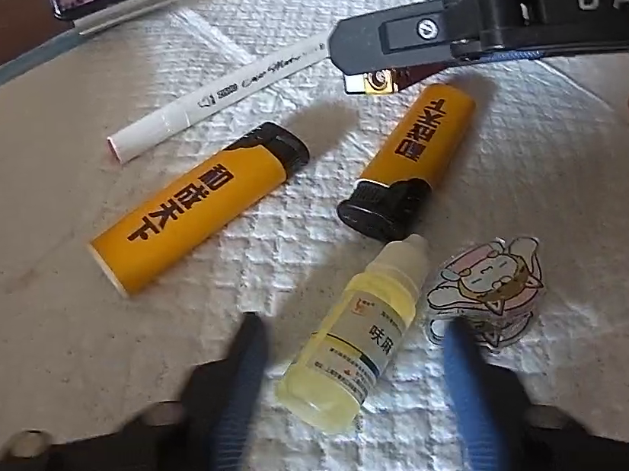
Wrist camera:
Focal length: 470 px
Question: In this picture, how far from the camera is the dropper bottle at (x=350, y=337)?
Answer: 10.7cm.

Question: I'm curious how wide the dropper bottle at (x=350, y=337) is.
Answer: 1.9cm.

